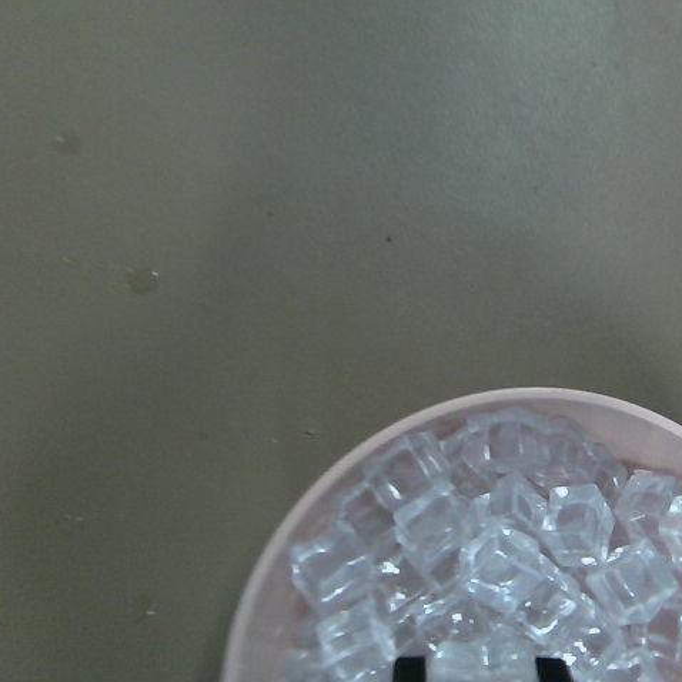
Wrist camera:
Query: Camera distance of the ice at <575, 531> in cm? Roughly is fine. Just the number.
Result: 25
